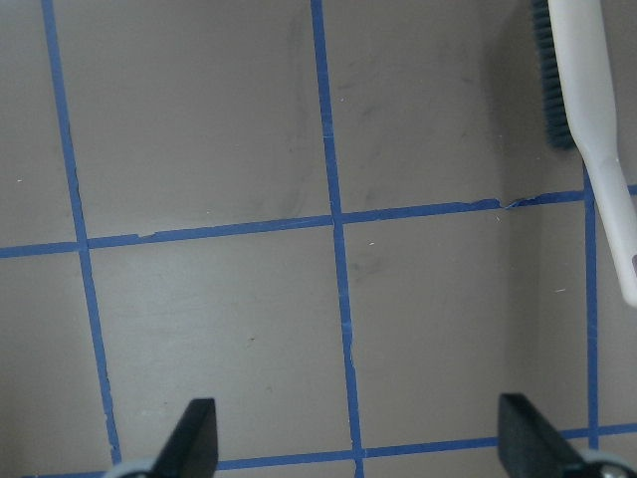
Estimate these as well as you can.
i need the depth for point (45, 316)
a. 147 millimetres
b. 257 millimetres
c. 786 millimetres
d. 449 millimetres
d.
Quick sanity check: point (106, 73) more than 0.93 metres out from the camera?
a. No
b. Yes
a.
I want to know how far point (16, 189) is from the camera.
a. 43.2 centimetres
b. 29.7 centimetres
a.
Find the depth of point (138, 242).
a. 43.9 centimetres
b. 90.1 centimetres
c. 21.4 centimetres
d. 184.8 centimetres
a.
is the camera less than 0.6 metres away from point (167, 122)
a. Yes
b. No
a.
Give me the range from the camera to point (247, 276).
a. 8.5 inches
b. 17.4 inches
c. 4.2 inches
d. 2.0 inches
b.
